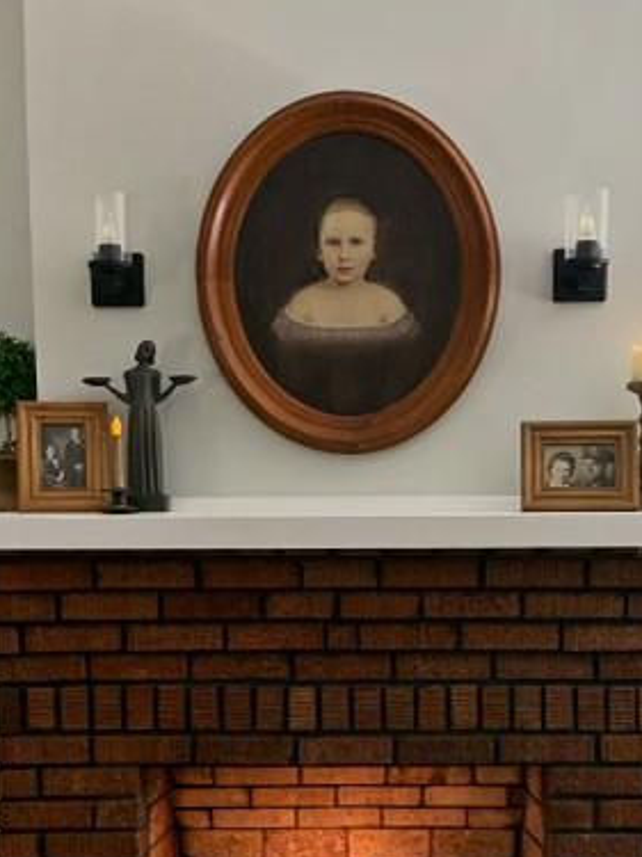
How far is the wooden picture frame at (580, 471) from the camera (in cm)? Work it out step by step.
Opposite edges: (520, 465), (639, 465)
True span ~ 23.4 cm
Apparent span = 639 - 520 = 119 px
Focal length ~ 1280 px
Depth = focal length * true span / apparent span = 1280 * 23.4 / 119 = 251.7 cm
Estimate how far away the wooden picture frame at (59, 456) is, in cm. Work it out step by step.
Opposite edges: (64, 401), (64, 513)
True span ~ 22.4 cm
Apparent span = 513 - 401 = 112 px
Depth = focal length * true span / apparent span = 1280 * 22.4 / 112 = 256.0 cm
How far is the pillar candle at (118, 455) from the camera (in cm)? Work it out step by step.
Opposite edges: (116, 413), (119, 489)
True span ~ 15.4 cm
Apparent span = sqrt((119 - 116)**2 + (489 - 413)**2) = 76 px
Depth = focal length * true span / apparent span = 1280 * 15.4 / 76 = 259.4 cm
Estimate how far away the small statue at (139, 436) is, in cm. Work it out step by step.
Opposite edges: (127, 368), (165, 510)
True span ~ 29.5 cm
Apparent span = sqrt((165 - 127)**2 + (510 - 368)**2) = 147 px
Depth = focal length * true span / apparent span = 1280 * 29.5 / 147 = 256.9 cm
